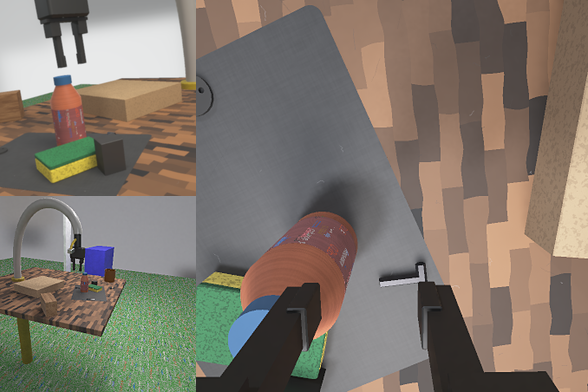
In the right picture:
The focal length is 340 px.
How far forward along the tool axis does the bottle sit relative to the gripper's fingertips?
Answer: 43 millimetres
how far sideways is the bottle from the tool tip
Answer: Left by 39 millimetres
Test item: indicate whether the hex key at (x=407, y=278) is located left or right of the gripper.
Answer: Right
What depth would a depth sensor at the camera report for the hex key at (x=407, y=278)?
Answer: 267 millimetres
